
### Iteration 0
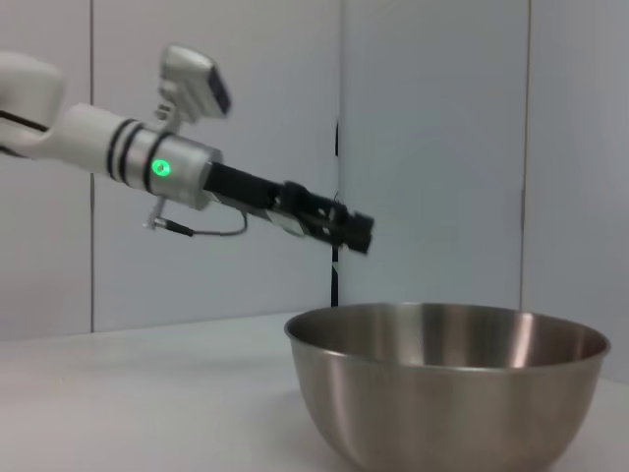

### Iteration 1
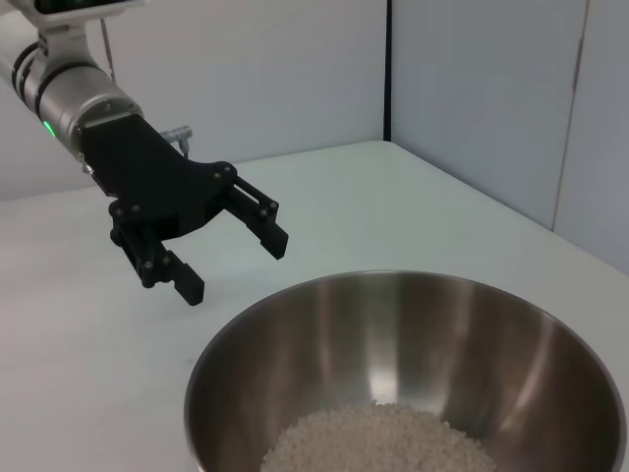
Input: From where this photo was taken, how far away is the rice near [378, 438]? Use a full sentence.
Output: The distance between the lens and the rice near [378, 438] is 0.378 metres.
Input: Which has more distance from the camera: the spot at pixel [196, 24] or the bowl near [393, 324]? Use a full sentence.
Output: Of the bowl near [393, 324] and the spot at pixel [196, 24], the one sitting further away is the spot at pixel [196, 24].
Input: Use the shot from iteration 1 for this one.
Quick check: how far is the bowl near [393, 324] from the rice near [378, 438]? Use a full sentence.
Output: The segment joining the bowl near [393, 324] and the rice near [378, 438] has a length of 0.077 metres.
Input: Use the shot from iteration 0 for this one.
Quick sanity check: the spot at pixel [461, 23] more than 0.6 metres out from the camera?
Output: yes
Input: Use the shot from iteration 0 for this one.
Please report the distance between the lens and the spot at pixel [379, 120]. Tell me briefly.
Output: The spot at pixel [379, 120] sits 0.922 metres from the camera.
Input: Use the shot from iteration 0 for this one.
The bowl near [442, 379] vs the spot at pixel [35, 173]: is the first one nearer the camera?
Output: yes
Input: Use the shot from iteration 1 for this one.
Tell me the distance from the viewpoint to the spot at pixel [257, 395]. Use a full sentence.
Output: The camera is separated from the spot at pixel [257, 395] by 0.373 metres.
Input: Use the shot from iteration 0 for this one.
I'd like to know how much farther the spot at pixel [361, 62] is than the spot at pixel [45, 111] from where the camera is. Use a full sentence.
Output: Along the optical axis, the spot at pixel [361, 62] is offset behind the spot at pixel [45, 111] by 0.431 metres.
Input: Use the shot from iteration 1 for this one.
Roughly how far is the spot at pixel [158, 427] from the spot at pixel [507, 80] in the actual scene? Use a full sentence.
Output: Going straight from the spot at pixel [158, 427] to the spot at pixel [507, 80] covers 0.514 metres.
